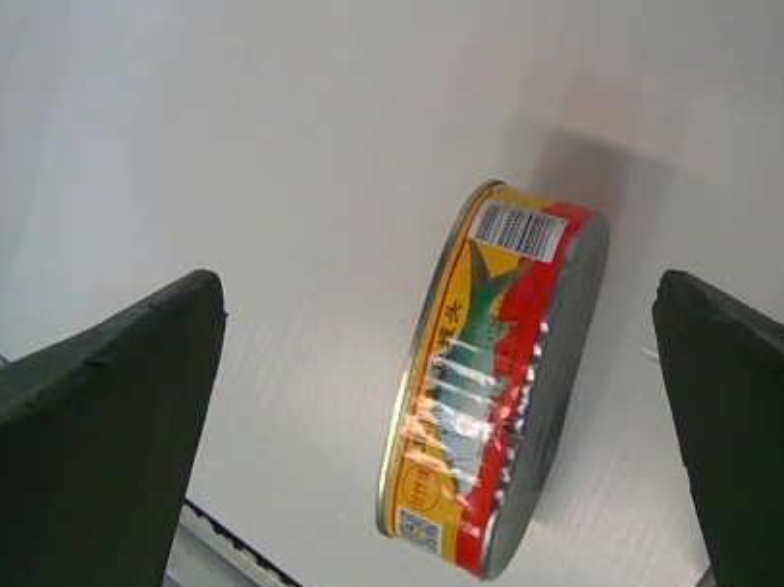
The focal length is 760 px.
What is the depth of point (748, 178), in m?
0.285
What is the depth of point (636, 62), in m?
0.305
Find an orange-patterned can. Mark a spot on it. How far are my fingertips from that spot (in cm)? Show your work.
Where the fingertips would meet: at (437, 285), depth ≈ 14.9 cm
Orange-patterned can: at (490, 372), depth ≈ 25.2 cm
Ahead = object depth - fingertip depth = 25.2 - 14.9 = 10.3 cm
Right of the fingertips ≈ 1.6 cm
Down from the fingertips ≈ 4.1 cm
Total distance = √(ahead² + right² + down²) = √(10.3² + 1.6² + 4.1²) = 11.2 cm
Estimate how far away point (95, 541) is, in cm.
9.6
